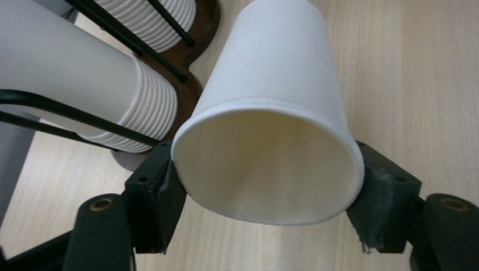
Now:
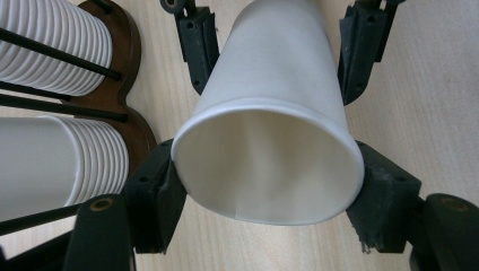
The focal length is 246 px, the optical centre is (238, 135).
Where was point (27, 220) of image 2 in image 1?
[85, 116]
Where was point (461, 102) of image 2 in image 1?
out of view
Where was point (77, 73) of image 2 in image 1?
[161, 27]
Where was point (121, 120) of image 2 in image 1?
[181, 80]
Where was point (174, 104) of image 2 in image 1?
hidden
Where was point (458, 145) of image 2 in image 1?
out of view
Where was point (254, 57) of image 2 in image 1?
moved
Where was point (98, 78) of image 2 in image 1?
[176, 38]
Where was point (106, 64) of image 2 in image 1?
[186, 28]
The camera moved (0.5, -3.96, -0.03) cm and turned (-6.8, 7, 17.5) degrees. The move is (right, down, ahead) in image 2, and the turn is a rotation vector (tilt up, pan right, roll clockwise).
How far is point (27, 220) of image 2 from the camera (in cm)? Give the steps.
Match in image 1: (85, 116)
Lens distortion: small
Without the rotation = (85, 116) rotated by (6.8, -7, -17.5) degrees = (36, 140)
Disparity in y = 140 - 220 = -80 px
Pixels from centre = 140 - 135 = 5 px
Depth = (focal length · move down - pixels from centre · move ahead) / disparity = (246 · (-3.96) - 5 · (-0.03)) / (-80) = (-974.16 - (-0.15)) / (-80) = -974.01 / (-80) = 12.2 cm
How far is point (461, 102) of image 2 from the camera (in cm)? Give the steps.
Match in image 1: out of view, so can't triangulate
Depth ≈ 13.4 cm
